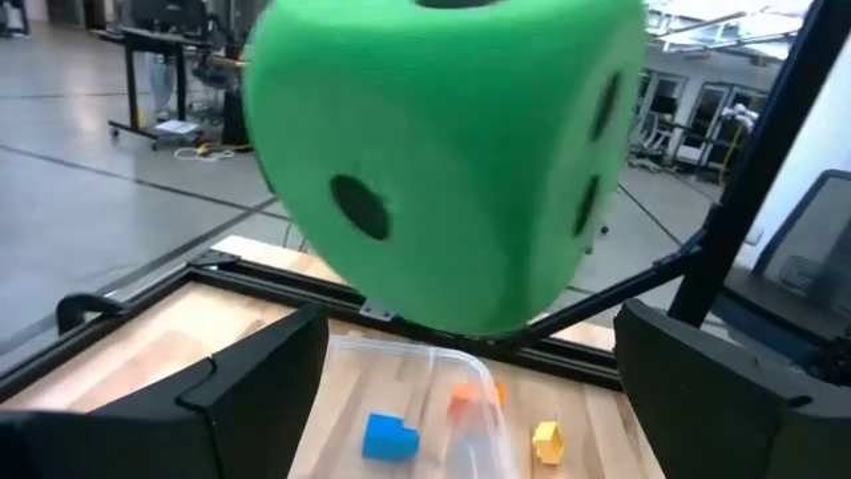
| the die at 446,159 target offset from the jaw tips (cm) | left 1; up 4; back 2 |
